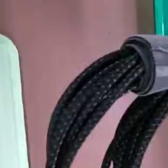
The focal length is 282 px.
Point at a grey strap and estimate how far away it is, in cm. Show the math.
Pixel: (161, 61)
Edge pixels: (149, 34), (162, 90)
Span in pixels = sqrt((162 - 149)**2 + (90 - 34)**2) = 57 px
Actual span ~ 2.7 cm
Depth = focal length * actual span / span in pixels = 282 * 2.7 / 57 = 13.4 cm
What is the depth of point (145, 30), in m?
0.487
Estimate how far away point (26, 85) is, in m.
0.415
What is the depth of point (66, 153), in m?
0.128
